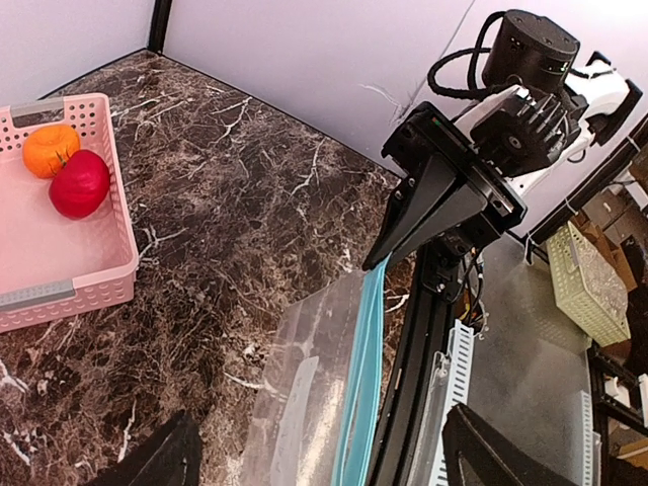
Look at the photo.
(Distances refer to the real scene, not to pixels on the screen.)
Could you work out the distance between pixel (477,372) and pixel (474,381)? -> 1.8 centimetres
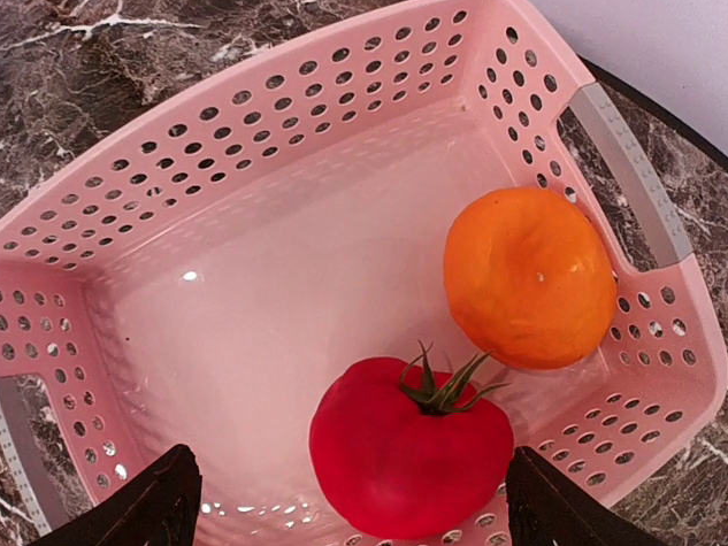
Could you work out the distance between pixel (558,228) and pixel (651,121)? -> 17.2 centimetres
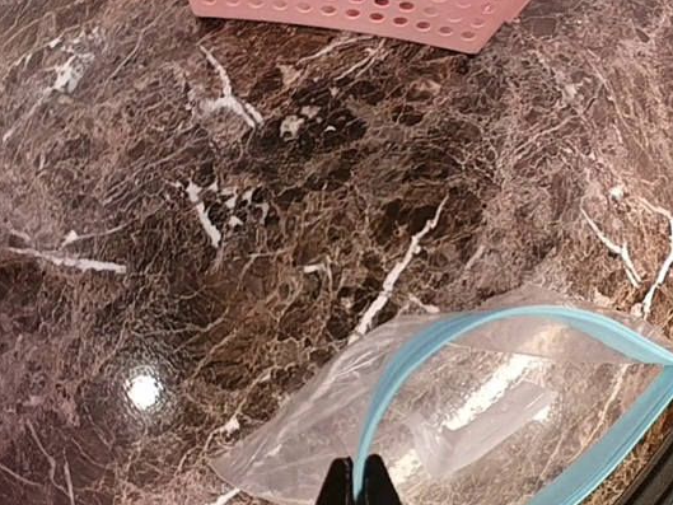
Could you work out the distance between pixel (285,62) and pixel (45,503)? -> 30.9 centimetres
